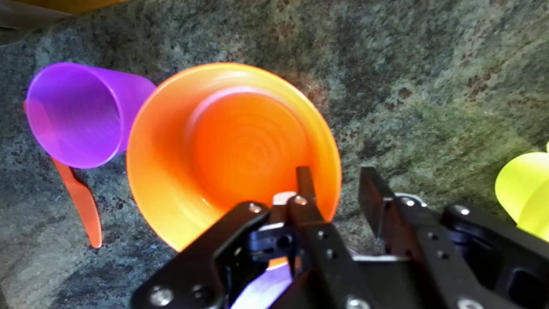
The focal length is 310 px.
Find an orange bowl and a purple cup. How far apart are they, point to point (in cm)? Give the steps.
Orange bowl: at (229, 128), depth ≈ 20.3 cm
Purple cup: at (84, 101), depth ≈ 27.3 cm
Offset in the image plane ≈ 14.0 cm
Depth offset = 27.3 - 20.3 = 7.0 cm
Distance = √(offset in the image plane² + depth offset²) = √(14.0² + 7.0²) = 15.7 cm
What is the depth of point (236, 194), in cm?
21.9
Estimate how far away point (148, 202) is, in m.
0.183
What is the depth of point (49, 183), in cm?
34.8
